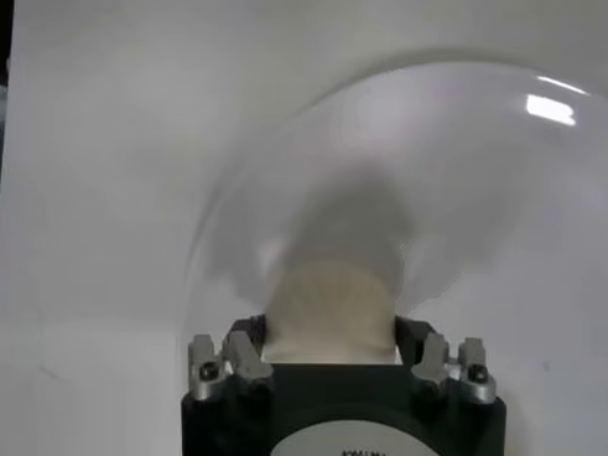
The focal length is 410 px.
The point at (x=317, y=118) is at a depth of 235 millimeters.
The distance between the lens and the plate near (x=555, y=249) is 238 millimeters.
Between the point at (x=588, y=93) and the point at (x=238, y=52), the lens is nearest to the point at (x=588, y=93).
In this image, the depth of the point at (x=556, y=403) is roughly 232 millimeters.
